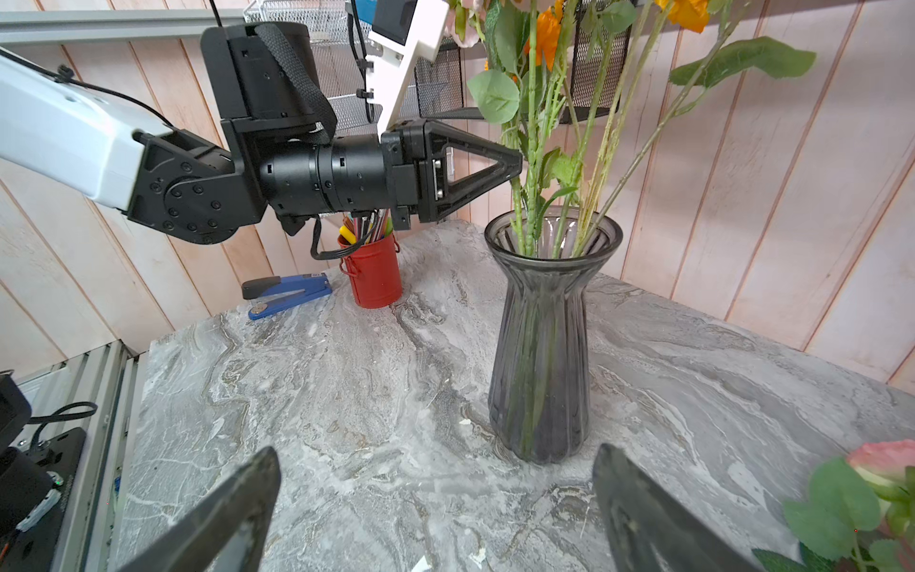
Q1. How would the fingertips need to move, in centimeters along the camera axes x right, y down, z forward, to reach the vase? Give x, y, z.
A1. 8.9, 2.8, 18.4

Q2. Find x, y, z, in centimeters, such that the orange bloom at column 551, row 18 is at the fingertip point plus (x, y, z) along the camera axes x right, y down, z forward.
A2. 7.9, -22.5, 13.2

